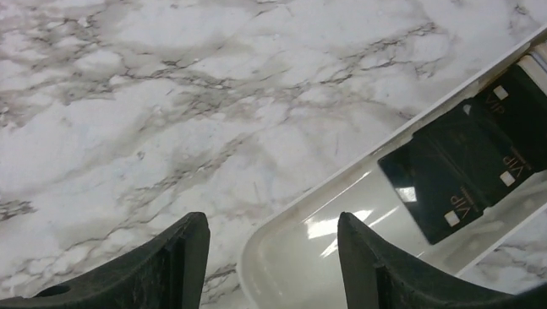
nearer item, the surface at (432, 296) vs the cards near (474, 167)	surface at (432, 296)
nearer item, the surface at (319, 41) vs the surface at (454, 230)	surface at (454, 230)
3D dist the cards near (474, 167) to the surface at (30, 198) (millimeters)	391
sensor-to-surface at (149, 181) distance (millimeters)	327
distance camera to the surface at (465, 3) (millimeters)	356
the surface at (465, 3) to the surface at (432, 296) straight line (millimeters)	377
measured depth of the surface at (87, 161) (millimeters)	334
